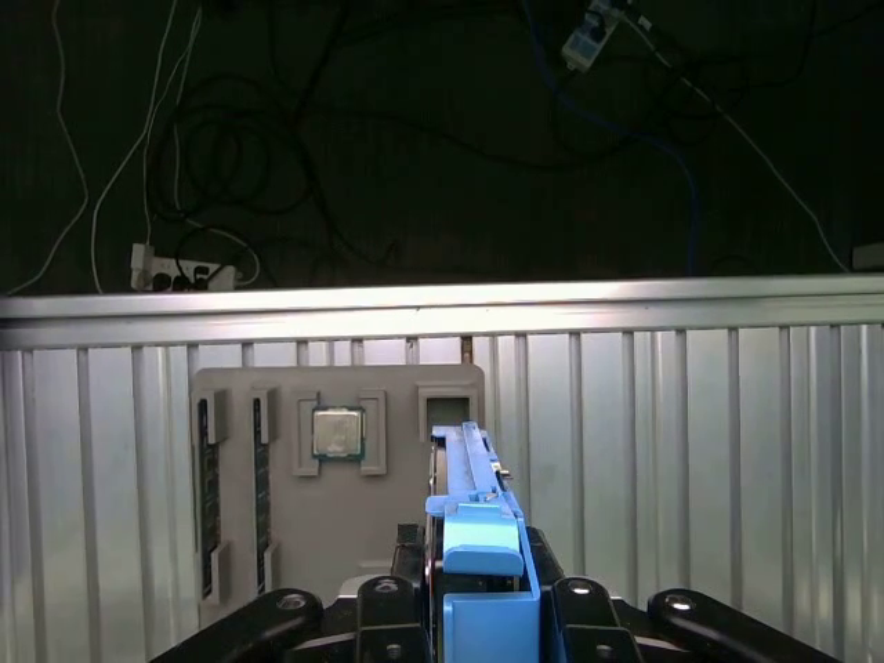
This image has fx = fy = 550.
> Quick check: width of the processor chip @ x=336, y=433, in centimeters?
3.5 centimeters
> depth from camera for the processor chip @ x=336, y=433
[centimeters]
37.9 centimeters
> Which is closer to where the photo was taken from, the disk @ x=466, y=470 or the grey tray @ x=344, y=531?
The disk
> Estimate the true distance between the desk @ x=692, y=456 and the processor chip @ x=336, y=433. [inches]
10.4 inches
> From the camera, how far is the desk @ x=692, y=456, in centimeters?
40.9 centimeters
